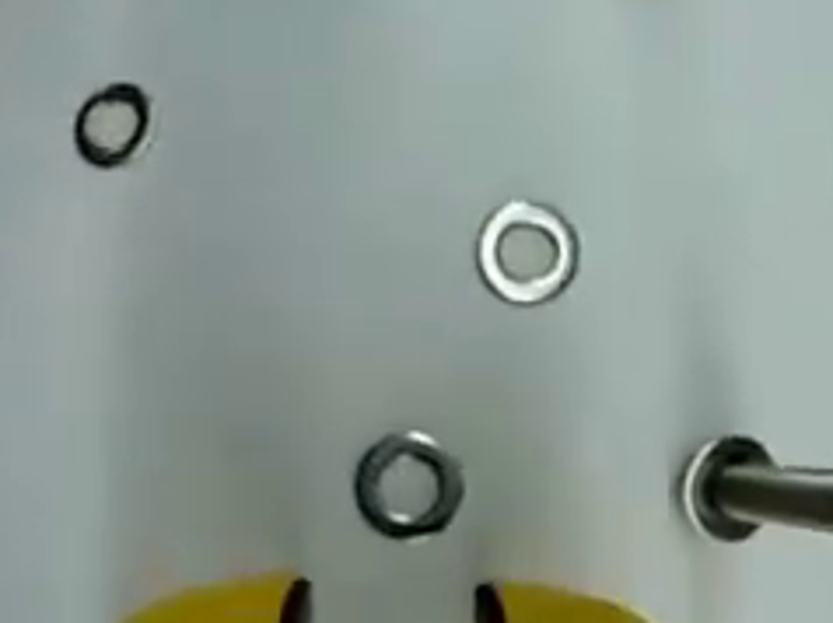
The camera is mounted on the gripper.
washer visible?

yes

